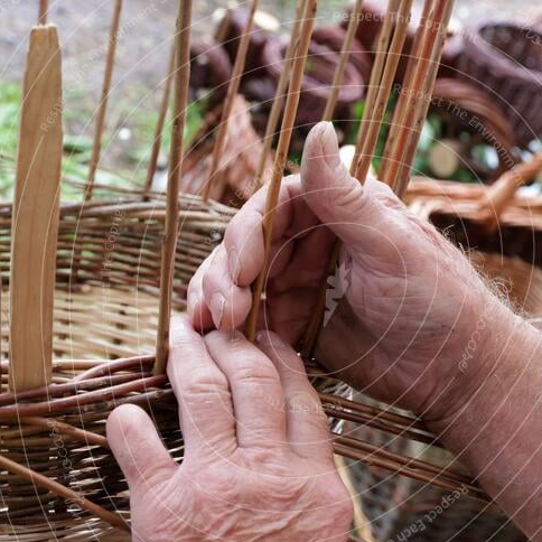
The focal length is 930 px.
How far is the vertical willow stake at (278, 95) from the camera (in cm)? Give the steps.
Opposite edges: (304, 0), (254, 190)
Real size ~ 12.0 cm
Size in the image = sqrt((304 - 254)**2 + (190 - 0)**2) = 196 px
Distance from the camera = focal length * real size / size in the image = 930 * 12.0 / 196 = 56.9 cm
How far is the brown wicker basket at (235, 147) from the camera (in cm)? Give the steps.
Opposite edges: (242, 94), (215, 201)
Real size ~ 10.0 cm
Size in the image = sqrt((242 - 215)**2 + (201 - 94)**2) = 110 px
Distance from the camera = focal length * real size / size in the image = 930 * 10.0 / 110 = 84.5 cm
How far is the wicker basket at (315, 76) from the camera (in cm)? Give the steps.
Opposite edges: (262, 59), (368, 59)
Real size ~ 15.7 cm
Size in the image = 368 - 262 = 106 px
Distance from the camera = focal length * real size / size in the image = 930 * 15.7 / 106 = 137.7 cm
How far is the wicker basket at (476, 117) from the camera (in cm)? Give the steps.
Opposite edges: (442, 77), (503, 172)
Real size ~ 16.0 cm
Size in the image = sqrt((503 - 442)**2 + (172 - 77)**2) = 113 px
Distance from the camera = focal length * real size / size in the image = 930 * 16.0 / 113 = 131.7 cm
